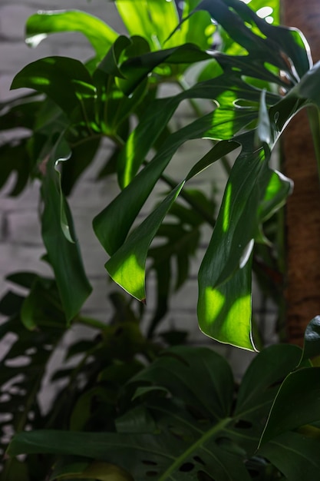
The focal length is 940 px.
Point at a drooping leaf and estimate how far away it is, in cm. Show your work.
Location: (61, 237)
Edge pixels: (54, 147), (74, 316)
Size in pixels = √((74 - 54)² + (316 - 147)²) = 170 px
Actual size ≈ 23.9 cm
Distance = focal length · actual size / size in pixels = 940 · 23.9 / 170 = 132.2 cm
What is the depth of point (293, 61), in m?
1.39
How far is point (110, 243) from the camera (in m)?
1.24
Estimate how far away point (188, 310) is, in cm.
247.4
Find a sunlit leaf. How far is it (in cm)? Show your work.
Location: (70, 24)
Edge pixels: (27, 21), (117, 34)
Size in pixels = √((117 - 27)² + (34 - 21)²) = 91 px
Actual size ≈ 16.3 cm
Distance = focal length · actual size / size in pixels = 940 · 16.3 / 91 = 168.4 cm
